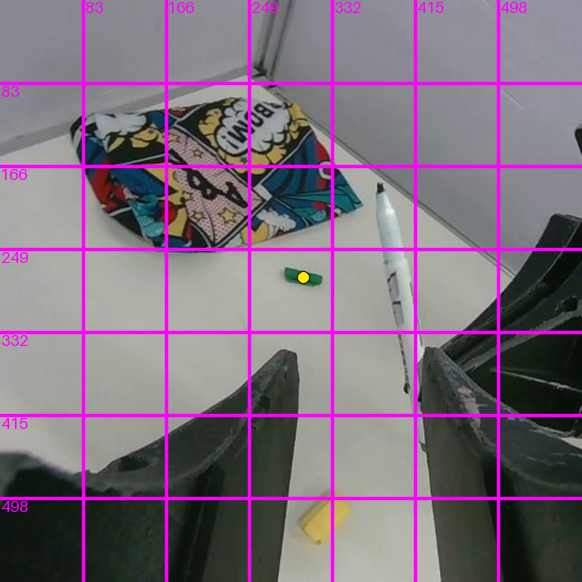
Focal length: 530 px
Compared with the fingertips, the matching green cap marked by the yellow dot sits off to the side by 6.4 cm left.
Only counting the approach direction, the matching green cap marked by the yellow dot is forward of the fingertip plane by 29.7 cm.
